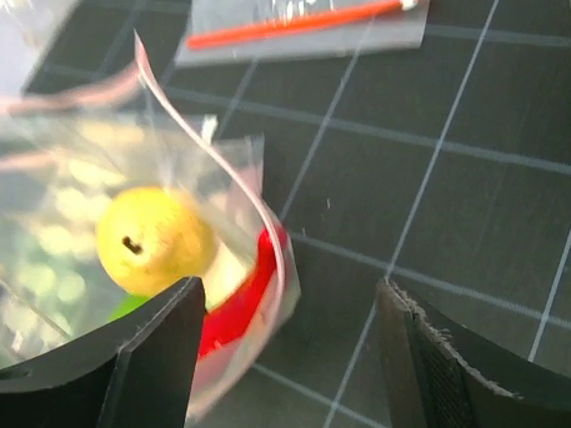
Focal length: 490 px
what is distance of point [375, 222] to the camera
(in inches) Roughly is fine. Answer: approximately 15 inches
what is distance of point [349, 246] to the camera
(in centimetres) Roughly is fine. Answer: approximately 38 centimetres
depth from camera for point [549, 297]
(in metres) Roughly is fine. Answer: approximately 0.31 metres
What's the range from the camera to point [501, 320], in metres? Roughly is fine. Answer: approximately 0.32 metres
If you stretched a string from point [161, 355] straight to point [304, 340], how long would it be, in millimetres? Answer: approximately 274 millimetres
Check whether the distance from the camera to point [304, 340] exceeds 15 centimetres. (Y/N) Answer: Y
